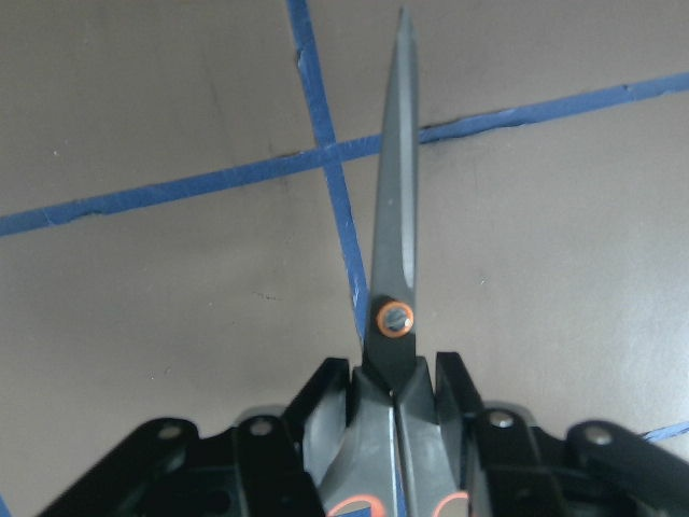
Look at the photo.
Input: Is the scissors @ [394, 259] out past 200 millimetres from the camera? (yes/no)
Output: No
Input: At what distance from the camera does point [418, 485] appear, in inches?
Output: 5.4
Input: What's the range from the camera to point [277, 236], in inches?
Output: 10.8
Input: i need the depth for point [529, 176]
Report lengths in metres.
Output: 0.283
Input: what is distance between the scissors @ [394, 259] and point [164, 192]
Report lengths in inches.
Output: 6.4
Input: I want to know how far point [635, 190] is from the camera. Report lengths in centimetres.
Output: 29.5
